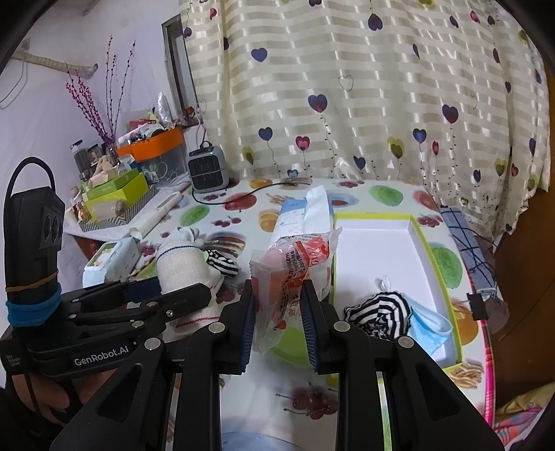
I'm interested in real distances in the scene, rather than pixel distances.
1. Could you work out the distance between the point at (135, 310) and the point at (279, 284)? Reply in plain English.
Roughly 8.7 cm.
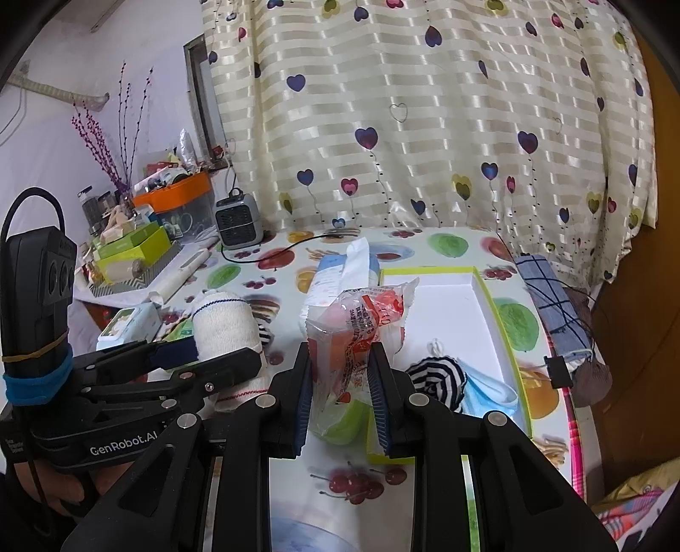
2. Could you work out the distance between the point at (240, 426) and the point at (494, 131)? Reply in plain English.
Roughly 72.1 cm.
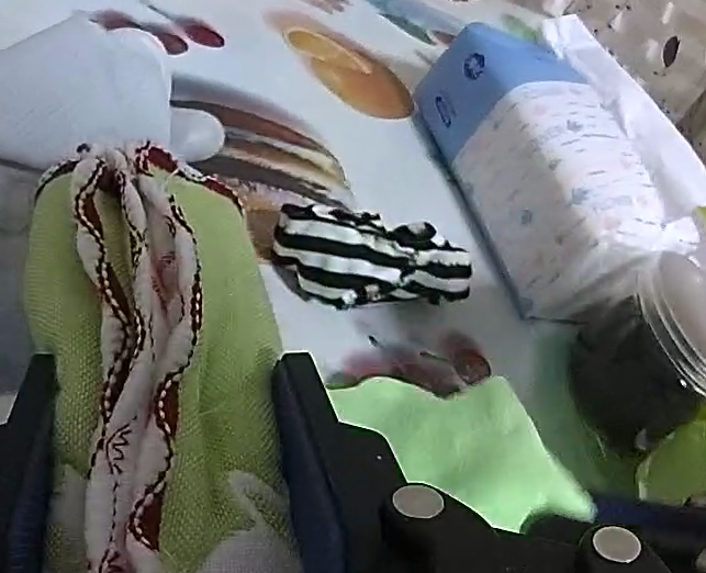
3. Could you work out the distance between the point at (0, 356) and the point at (444, 564)? Reply in plain English.
Roughly 13.6 cm.
